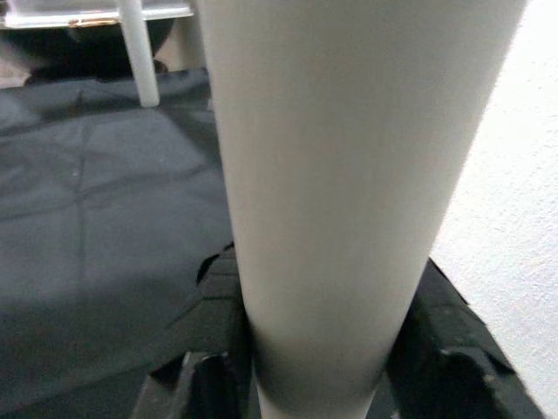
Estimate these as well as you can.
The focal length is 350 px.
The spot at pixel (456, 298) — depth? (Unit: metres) 0.066 m
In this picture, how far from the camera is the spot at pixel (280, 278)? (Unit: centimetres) 5.4 cm
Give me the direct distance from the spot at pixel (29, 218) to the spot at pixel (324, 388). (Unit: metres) 0.305 m
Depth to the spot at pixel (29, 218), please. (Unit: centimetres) 28.6 cm
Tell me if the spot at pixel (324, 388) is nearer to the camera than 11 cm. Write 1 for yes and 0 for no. 1
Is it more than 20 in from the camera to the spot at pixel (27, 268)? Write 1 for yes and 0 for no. 0
